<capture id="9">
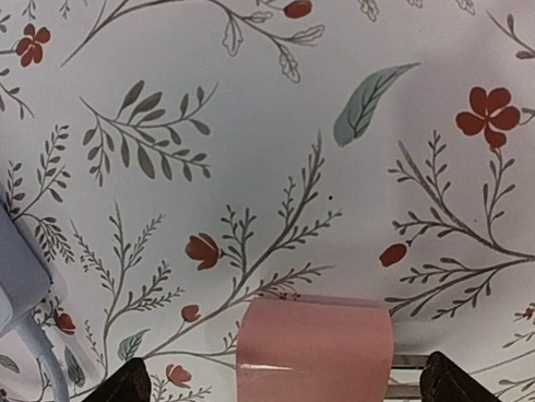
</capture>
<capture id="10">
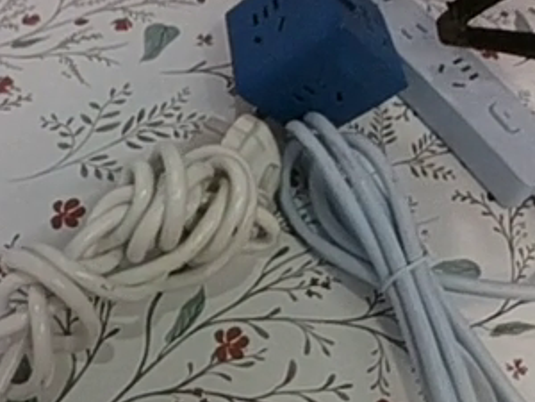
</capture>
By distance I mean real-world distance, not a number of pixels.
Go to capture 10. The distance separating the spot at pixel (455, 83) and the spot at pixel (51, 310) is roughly 9.0 in.
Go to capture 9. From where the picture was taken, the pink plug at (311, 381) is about 3.7 in away.
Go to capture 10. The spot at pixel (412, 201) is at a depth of 11.8 in.
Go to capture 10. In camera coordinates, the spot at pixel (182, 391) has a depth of 9.2 in.
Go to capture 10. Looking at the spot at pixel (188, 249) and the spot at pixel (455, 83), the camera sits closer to the spot at pixel (188, 249).
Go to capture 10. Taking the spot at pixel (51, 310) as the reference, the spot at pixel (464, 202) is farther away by 3.6 in.
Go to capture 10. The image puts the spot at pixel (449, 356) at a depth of 8.6 in.
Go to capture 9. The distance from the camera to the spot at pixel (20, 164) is 5.1 in.
